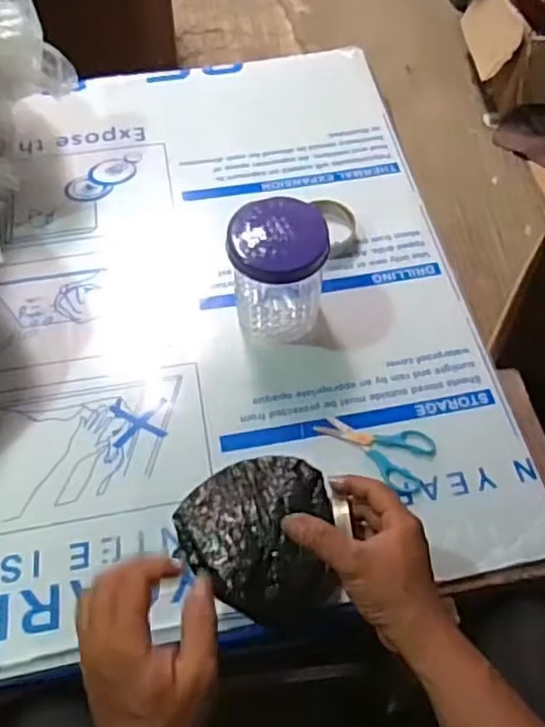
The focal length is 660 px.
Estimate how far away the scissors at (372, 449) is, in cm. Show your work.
Edges: (328, 419), (423, 489)
Real span parallel to the image plane: about 12.4 cm
Span in pixels = sqrt((423 - 328)^2 + (489 - 419)^2) = 118 px
Depth = focal length * real span / span in pixels = 660 * 12.4 / 118 = 69.4 cm
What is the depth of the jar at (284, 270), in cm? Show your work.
Edges: (277, 196), (277, 342)
Real span parallel to the image plane: about 16.1 cm
Span in pixels = 342 - 196 = 146 px
Depth = focal length * real span / span in pixels = 660 * 16.1 / 146 = 72.8 cm
